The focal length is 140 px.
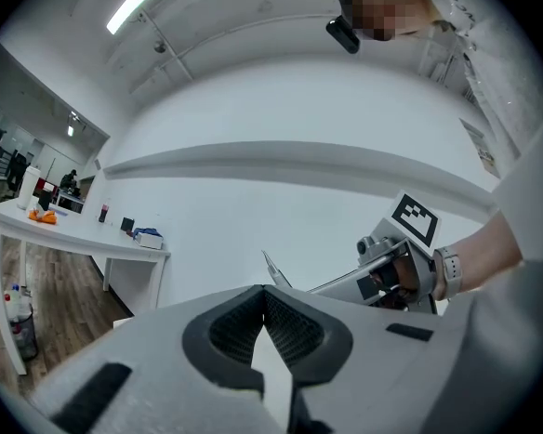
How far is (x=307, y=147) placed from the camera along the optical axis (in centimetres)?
70.0

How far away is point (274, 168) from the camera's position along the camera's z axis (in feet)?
2.797

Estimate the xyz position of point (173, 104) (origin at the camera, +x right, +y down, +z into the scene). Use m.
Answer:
(-1.301, -1.537, 1.333)

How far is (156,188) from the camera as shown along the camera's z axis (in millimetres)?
1055

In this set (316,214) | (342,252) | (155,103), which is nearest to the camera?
(342,252)

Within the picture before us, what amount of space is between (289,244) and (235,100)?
1190mm

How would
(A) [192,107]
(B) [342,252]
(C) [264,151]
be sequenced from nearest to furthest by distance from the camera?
(B) [342,252], (C) [264,151], (A) [192,107]

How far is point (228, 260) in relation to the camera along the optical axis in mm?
723

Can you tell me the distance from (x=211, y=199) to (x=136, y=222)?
0.885 m

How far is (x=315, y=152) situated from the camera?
2.379 ft

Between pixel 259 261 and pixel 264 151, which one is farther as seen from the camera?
pixel 264 151

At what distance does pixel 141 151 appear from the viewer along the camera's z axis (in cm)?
109.7

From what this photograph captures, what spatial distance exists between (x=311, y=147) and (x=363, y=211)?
0.434 meters

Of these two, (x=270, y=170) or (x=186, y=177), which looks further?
(x=186, y=177)

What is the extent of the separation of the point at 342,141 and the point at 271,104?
565 mm

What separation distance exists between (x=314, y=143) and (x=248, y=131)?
15.74 inches

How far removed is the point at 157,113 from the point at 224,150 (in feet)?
5.934

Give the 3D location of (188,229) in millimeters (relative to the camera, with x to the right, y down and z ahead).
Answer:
(-548, 81, 836)

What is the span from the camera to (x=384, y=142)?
22.54 inches

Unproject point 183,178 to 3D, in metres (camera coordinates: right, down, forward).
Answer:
(-0.713, -0.314, 1.001)

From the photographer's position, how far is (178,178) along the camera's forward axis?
1.014 m

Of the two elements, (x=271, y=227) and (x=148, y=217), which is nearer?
(x=271, y=227)

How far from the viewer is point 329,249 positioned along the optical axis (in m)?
0.650
